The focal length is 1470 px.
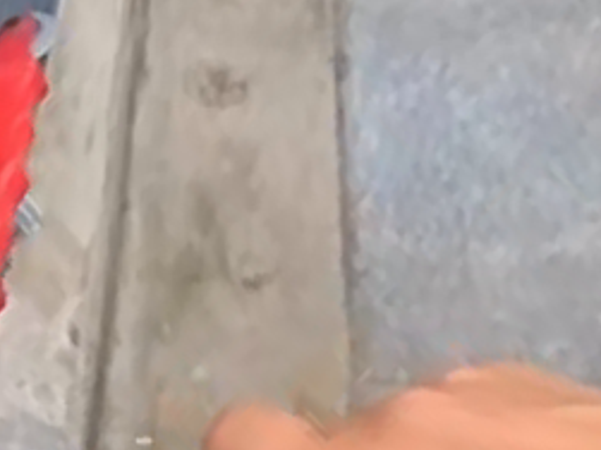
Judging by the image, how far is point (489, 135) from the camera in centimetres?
207.4

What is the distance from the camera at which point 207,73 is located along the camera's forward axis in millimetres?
2168

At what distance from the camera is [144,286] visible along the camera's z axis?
1892 mm

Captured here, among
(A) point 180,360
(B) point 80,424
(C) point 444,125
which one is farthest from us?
(C) point 444,125

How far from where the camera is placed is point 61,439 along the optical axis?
5.072 ft

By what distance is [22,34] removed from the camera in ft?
1.826

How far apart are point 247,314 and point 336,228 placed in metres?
0.186

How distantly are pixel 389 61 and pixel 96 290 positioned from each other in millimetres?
720

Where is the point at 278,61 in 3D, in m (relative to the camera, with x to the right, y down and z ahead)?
(-0.032, -0.244, 2.190)

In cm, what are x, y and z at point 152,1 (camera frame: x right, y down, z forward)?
(-22.6, -34.2, 222.5)

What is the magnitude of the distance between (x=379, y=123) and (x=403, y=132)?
0.126 feet

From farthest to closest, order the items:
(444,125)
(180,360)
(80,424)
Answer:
(444,125) → (180,360) → (80,424)

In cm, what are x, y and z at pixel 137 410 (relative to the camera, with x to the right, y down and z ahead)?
(-19.1, 21.8, 172.1)

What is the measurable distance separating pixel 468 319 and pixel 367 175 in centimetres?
28.1

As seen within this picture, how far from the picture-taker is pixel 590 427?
0.334 m

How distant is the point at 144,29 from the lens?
2.192m

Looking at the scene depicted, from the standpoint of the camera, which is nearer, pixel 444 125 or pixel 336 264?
pixel 336 264

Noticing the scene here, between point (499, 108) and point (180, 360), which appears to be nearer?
point (180, 360)

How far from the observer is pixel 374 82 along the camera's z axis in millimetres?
2179

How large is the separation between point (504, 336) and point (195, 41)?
68.5cm

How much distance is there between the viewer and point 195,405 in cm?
167.6

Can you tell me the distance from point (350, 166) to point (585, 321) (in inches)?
15.04

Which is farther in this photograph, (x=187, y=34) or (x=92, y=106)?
(x=187, y=34)
